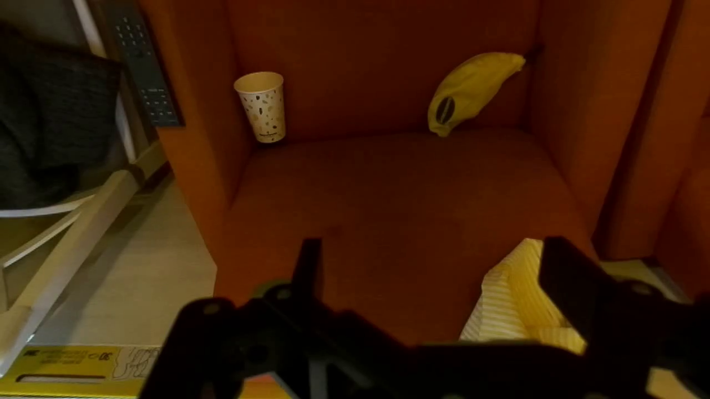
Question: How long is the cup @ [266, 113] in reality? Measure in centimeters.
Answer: 13.1 cm

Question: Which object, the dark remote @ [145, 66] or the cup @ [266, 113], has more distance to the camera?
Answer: the cup

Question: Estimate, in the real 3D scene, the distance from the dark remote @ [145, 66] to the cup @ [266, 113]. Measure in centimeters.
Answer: 22.6 cm

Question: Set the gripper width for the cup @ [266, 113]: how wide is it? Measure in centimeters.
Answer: 7.2 cm

